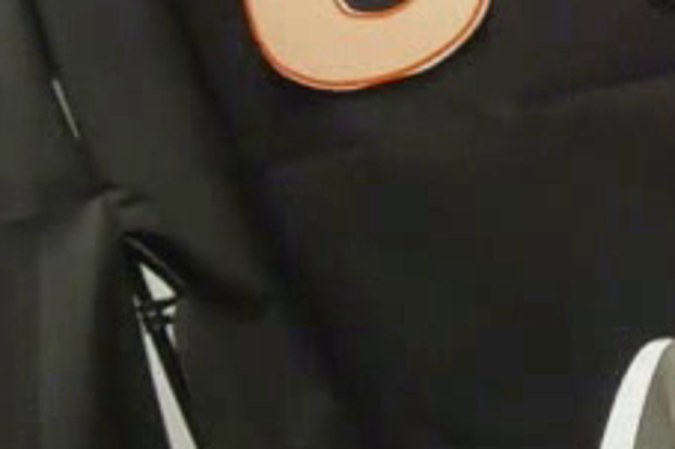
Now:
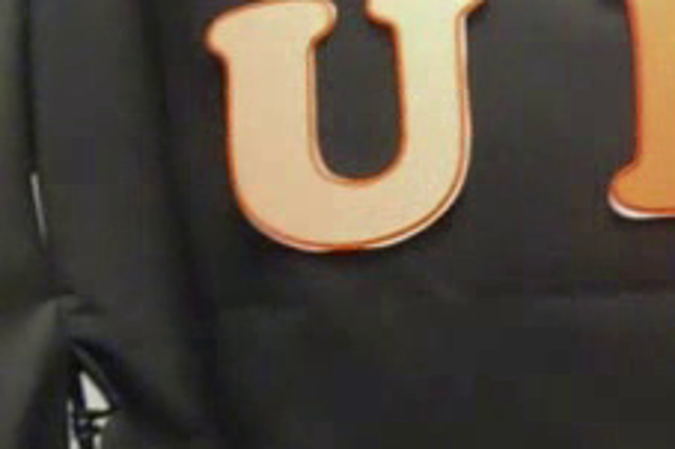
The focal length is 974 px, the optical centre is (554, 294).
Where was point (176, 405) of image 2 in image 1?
[241, 279]
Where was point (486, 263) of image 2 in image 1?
[526, 70]
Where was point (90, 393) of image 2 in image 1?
[153, 284]
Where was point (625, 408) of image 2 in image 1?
out of view
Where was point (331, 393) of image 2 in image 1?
[400, 233]
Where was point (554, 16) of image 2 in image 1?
out of view
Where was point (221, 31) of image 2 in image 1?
out of view
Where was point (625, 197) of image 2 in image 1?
out of view
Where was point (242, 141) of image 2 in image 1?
out of view
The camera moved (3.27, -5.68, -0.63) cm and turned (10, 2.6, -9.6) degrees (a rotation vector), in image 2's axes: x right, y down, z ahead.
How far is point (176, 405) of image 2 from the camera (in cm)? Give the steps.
In image 1: (241, 279)
Lens distortion: too large to triangulate
Depth by eye ≈ 124.2 cm
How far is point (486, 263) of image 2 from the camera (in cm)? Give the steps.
In image 1: (526, 70)
Lens distortion: too large to triangulate
Depth by eye ≈ 110.0 cm
